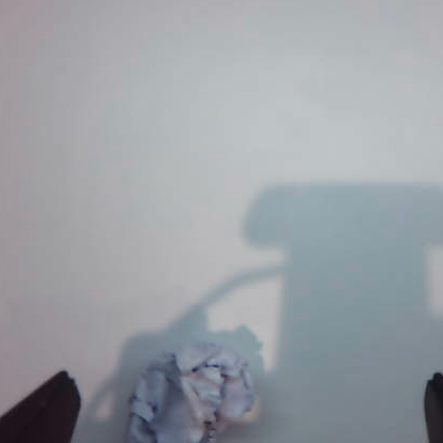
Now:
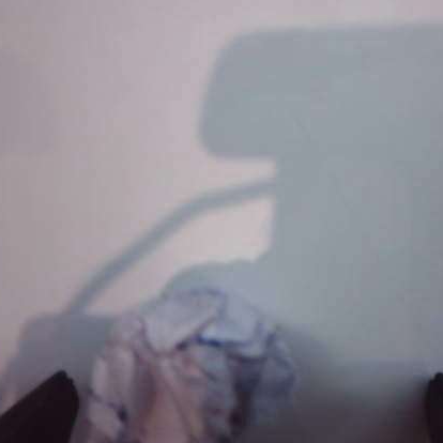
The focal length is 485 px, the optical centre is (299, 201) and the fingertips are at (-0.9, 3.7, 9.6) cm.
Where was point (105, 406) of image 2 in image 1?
[144, 404]
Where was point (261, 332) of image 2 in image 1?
[237, 365]
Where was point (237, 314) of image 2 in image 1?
[226, 354]
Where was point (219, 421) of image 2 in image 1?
[210, 413]
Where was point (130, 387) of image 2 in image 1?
[161, 393]
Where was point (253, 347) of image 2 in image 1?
[234, 371]
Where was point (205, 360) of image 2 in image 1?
[210, 375]
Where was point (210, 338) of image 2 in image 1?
[212, 364]
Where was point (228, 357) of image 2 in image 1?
[220, 375]
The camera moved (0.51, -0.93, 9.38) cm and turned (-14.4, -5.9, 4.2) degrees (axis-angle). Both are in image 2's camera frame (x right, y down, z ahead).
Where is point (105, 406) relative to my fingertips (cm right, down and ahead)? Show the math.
In image 1: (144, 404)
Lens distortion: small
Without the rotation = (144, 404) rotated by (14.4, 5.9, -4.2) degrees = (216, 277)
Shift in y = 277 - 406 = -129 px
Pixels from centre = 277 - 201 = 76 px
Depth = (focal length * move down - pixels from centre * move ahead) / shift = (485 * (-0.93) - 76 * 9.38) / (-129) = (-451.05 - 712.88) / (-129) = -1163.93 / (-129) = 9.0 cm
Right of the camera = (x - centre x) * depth / focal length = (105 - 299) * 9.0 / 485 = -3.6 cm
Down from the camera = (y - centre y) * depth / focal length = (406 - 201) * 9.0 / 485 = 3.8 cm
From the fingertips = (right, down, depth) - fingertips = (-3.6, 3.8, 9.0) - (-0.9, 3.7, 9.6) = (-2.7, 0.1, -0.6) cm
Between the fingers? maybe
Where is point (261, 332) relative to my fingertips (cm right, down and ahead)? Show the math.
In image 1: (237, 365)
Lens distortion: small
Without the rotation = (237, 365) rotated by (14.4, 5.9, -4.2) degrees = (296, 239)
Shift in y = 239 - 332 = -93 px
Pixels from centre = 239 - 201 = 38 px
Depth = (focal length * move down - pixels from centre * move ahead) / shift = (485 * (-0.93) - 38 * 9.38) / (-93) = (-451.05 - 356.44) / (-93) = -807.49 / (-93) = 8.7 cm
Right of the camera = (x - centre x) * depth / focal length = (261 - 299) * 8.7 / 485 = -0.7 cm
Down from the camera = (y - centre y) * depth / focal length = (332 - 201) * 8.7 / 485 = 2.3 cm
From the fingertips = (right, down, depth) - fingertips = (-0.7, 2.3, 8.7) - (-0.9, 3.7, 9.6) = (0.2, -1.4, -0.9) cm
Between the fingers? maybe
